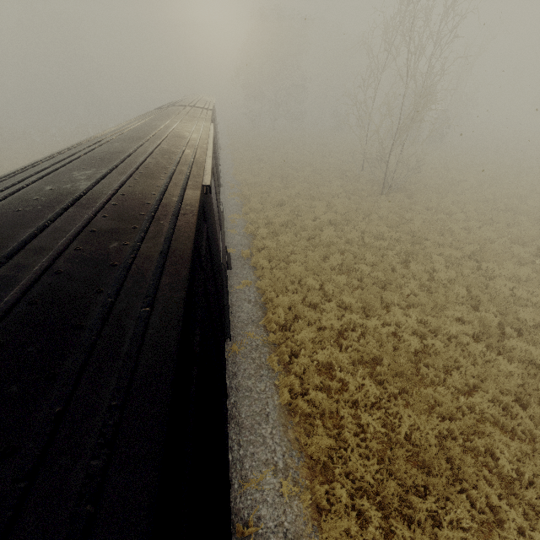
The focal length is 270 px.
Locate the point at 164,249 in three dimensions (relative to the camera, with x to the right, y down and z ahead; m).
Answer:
(-0.94, -0.18, 2.41)

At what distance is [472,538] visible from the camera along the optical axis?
4.59 m

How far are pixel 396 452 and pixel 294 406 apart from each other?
7.39ft

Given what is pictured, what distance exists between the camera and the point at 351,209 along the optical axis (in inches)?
629

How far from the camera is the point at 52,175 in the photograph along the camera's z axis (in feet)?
12.5

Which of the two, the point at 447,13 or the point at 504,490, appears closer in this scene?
the point at 504,490

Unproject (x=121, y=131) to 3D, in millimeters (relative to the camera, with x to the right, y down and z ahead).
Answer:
(-4118, -3859, 7508)

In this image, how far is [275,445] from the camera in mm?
5641

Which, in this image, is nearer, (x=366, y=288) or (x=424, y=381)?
(x=424, y=381)

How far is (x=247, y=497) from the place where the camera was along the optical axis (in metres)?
4.95

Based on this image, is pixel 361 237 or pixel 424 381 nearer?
pixel 424 381

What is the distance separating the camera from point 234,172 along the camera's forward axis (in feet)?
72.1

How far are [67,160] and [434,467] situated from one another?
8.82 metres

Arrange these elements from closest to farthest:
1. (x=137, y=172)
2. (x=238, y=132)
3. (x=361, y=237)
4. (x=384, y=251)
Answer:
(x=137, y=172)
(x=384, y=251)
(x=361, y=237)
(x=238, y=132)

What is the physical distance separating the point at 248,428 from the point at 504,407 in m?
6.33

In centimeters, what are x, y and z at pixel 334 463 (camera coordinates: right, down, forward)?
(139, 417, 582)

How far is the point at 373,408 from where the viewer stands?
6531 mm

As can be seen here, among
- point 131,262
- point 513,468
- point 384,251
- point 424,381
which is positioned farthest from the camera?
point 384,251

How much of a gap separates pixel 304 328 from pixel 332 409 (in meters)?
2.30
